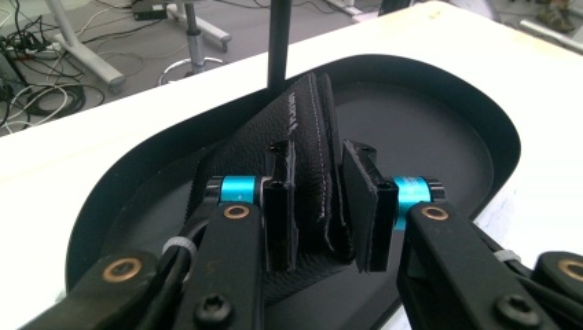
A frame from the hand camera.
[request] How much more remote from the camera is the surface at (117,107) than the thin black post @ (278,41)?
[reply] about 8.2 cm
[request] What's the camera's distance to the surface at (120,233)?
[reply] about 16.1 cm
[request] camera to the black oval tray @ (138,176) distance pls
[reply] about 16.9 cm
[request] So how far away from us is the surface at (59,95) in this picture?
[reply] about 118.8 cm
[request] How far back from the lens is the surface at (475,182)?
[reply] about 21.5 cm
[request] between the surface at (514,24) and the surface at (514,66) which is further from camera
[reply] the surface at (514,24)
